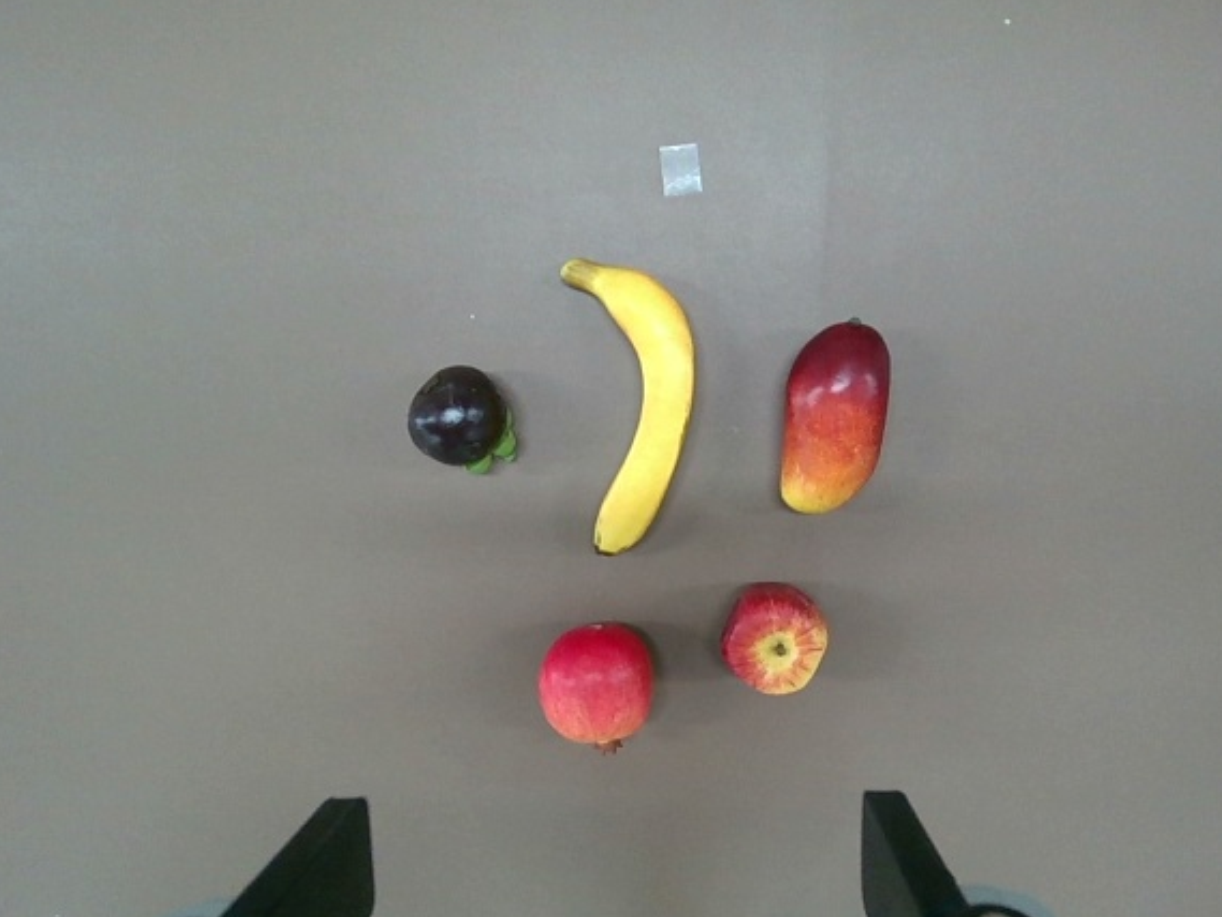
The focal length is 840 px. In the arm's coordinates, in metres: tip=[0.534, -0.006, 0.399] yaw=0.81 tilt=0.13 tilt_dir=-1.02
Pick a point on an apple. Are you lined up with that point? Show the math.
Apple: pixel (776, 636)
Where the gripper would land: (680, 460)
Offset right in the image ≈ 0.061 m
Offset up in the image ≈ -0.103 m
Image right, in the arm's axes = (cos(yaw), sin(yaw)) = (cos(0.81), sin(0.81)) = (0.689, 0.724)
Image up, in the arm's axes = (-sin(yaw), cos(yaw)) = (-0.724, 0.689)
Move = offset right * image right + offset up * image up = 0.061 * (0.689, 0.724) + (-0.103) * (-0.724, 0.689) = (0.117, -0.027) m
Goal = tip + move = (0.534, -0.006) + (0.117, -0.027) = (0.651, -0.033) m
Distance to move = sqrt(0.117^2 + (-0.027)^2) = 0.120 m
Lined up (within 0.02 m)? 0.120 >= 0.02, so no
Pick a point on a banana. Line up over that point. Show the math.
Banana: pixel (647, 404)
Where the gripper would land: (680, 460)
Offset right in the image ≈ -0.020 m
Offset up in the image ≈ 0.041 m
Image right, in the arm's axes = (cos(yaw), sin(yaw)) = (cos(0.81), sin(0.81)) = (0.689, 0.724)
Image up, in the arm's axes = (-sin(yaw), cos(yaw)) = (-0.724, 0.689)
Move = offset right * image right + offset up * image up = -0.020 * (0.689, 0.724) + 0.041 * (-0.724, 0.689) = (-0.043, 0.014) m
Goal = tip + move = (0.534, -0.006) + (-0.043, 0.014) = (0.491, 0.008) m
Distance to move = sqrt((-0.043)^2 + 0.014^2) = 0.045 m
Lined up to begin with (within 0.02 m)? 0.045 >= 0.02, so no
